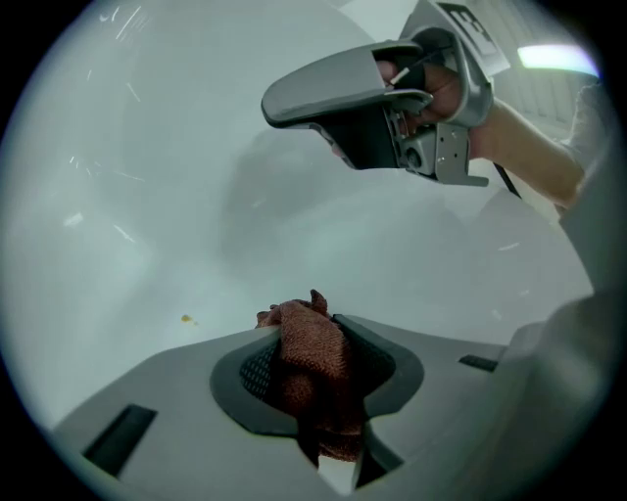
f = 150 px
The direct distance between point (394, 165) and the reddish-brown cloth near (313, 377) works out to 7 inches.
Between point (274, 338) and point (415, 166), the distance is 7 inches.
Out of point (313, 366) and point (394, 165), the one further from the camera is point (394, 165).
In this image, the depth of the reddish-brown cloth near (313, 377) is roughly 3 inches.
The camera sees point (389, 135) at a depth of 4 inches.
The scene depth at point (405, 140) is 4 inches.
Going straight from point (389, 135) to point (313, 366) covers 7 inches.
